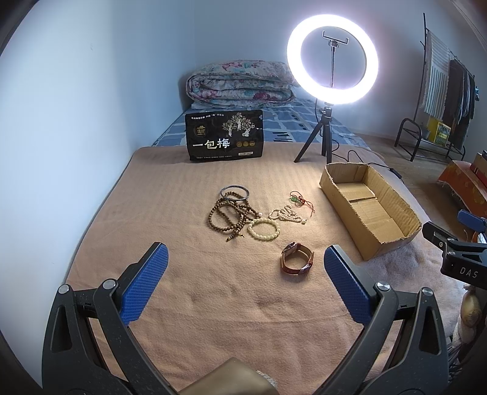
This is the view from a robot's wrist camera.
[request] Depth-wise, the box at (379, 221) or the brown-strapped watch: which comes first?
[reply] brown-strapped watch
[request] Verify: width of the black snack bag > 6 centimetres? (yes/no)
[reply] yes
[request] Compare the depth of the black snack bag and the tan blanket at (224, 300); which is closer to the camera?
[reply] tan blanket
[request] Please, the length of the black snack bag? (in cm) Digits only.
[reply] 23.5
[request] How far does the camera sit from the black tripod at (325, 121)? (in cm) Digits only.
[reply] 48.2
